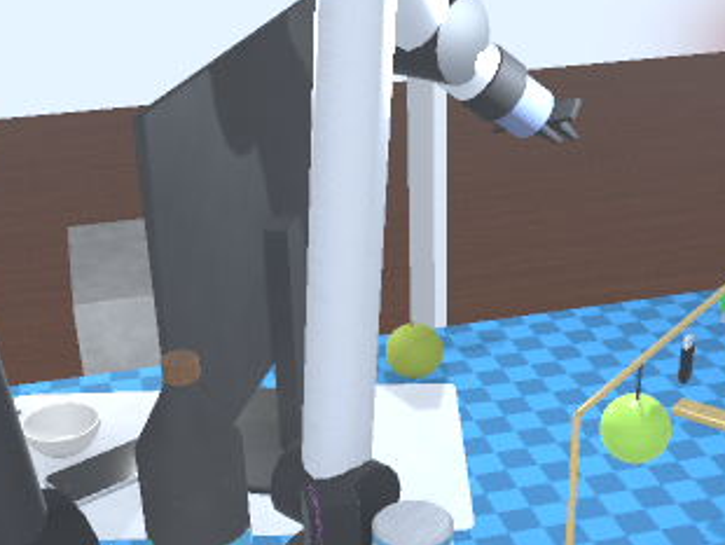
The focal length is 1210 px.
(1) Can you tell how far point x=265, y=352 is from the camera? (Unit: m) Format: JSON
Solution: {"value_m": 1.3}
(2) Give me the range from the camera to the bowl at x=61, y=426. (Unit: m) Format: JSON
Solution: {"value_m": 1.4}
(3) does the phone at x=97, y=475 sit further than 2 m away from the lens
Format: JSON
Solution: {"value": false}
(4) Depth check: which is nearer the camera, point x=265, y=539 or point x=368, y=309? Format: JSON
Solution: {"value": "point x=368, y=309"}
